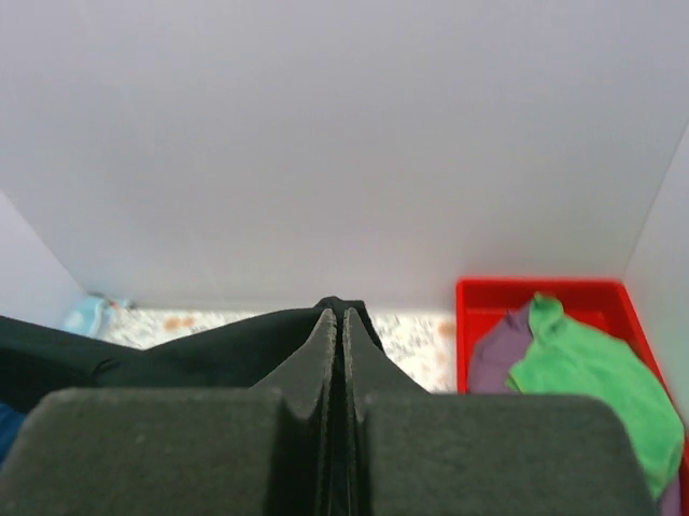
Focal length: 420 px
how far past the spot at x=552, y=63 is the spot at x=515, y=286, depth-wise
0.247 m
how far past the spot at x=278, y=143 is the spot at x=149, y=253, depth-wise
0.231 m
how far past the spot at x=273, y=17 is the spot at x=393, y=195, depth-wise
0.156 m
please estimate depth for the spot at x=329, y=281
0.885 m
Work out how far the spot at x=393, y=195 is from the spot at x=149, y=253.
0.559 m
